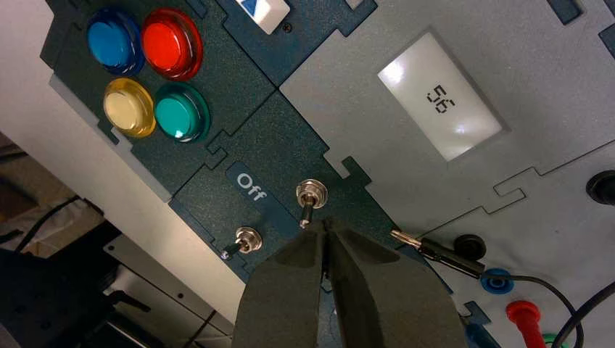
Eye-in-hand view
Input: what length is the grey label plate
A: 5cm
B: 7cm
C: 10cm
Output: A
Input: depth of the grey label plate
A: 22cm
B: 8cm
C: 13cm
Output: C
